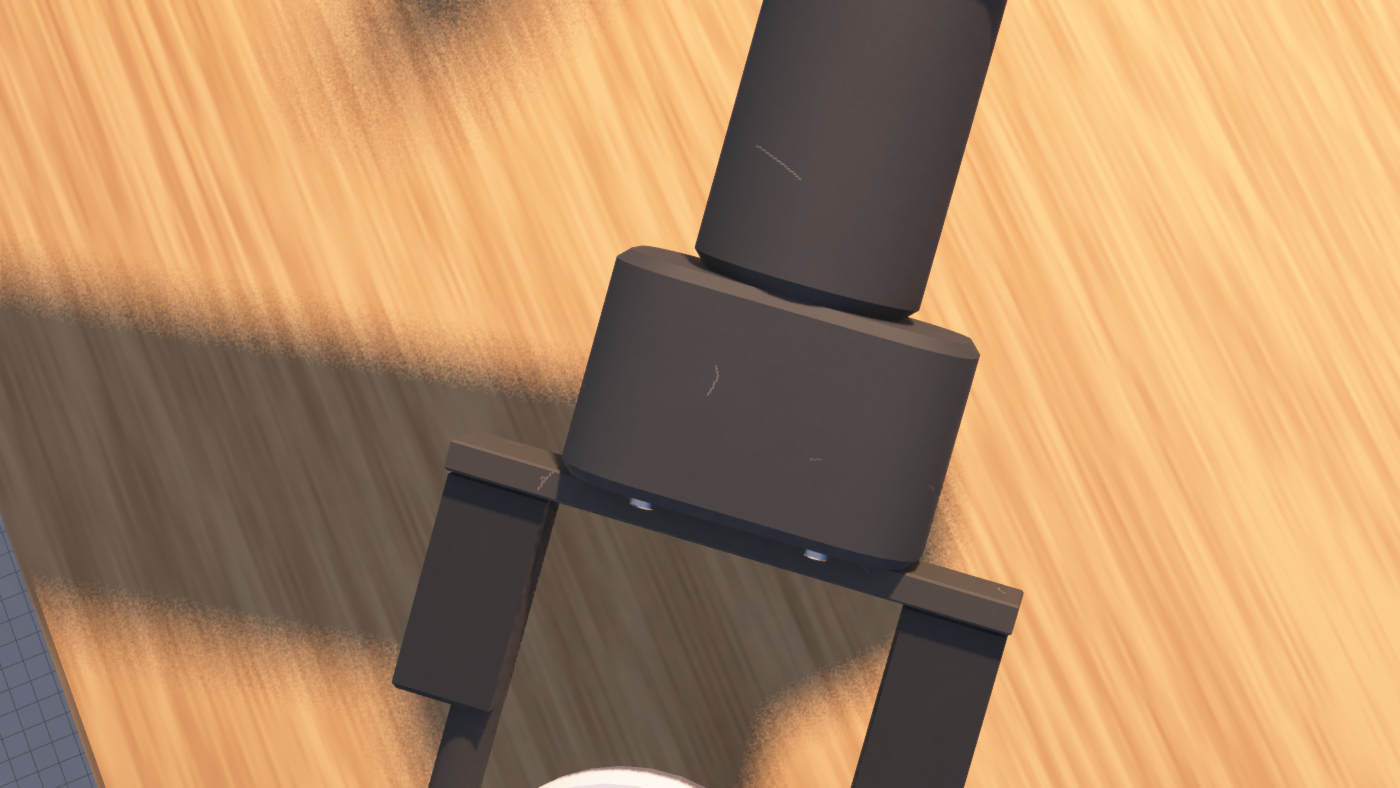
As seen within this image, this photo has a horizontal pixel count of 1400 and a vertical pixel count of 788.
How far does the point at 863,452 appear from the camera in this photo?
63.2cm

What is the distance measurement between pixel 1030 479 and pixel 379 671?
0.155m

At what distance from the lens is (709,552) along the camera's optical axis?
785mm

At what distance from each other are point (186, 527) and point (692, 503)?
0.196 m

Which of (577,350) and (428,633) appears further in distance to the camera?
(577,350)

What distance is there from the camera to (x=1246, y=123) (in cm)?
81.2

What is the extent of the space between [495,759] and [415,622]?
11.9 centimetres

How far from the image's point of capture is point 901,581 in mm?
643

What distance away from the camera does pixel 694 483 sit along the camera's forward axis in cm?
63.7

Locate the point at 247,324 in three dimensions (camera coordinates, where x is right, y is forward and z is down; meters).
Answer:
(-0.106, 0.809, -0.016)

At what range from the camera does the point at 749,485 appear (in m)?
0.635

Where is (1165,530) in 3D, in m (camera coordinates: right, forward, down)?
(0.106, 0.781, 0.031)

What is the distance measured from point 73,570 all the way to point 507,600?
17.3 centimetres

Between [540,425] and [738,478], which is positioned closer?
[738,478]

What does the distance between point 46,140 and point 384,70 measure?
0.272ft

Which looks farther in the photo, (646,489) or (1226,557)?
(1226,557)

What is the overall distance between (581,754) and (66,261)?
173 mm

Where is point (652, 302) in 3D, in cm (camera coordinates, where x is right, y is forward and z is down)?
(-0.9, 63.6, -1.7)

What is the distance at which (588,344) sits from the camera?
803mm

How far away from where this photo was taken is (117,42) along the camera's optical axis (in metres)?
0.834

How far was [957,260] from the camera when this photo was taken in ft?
2.640
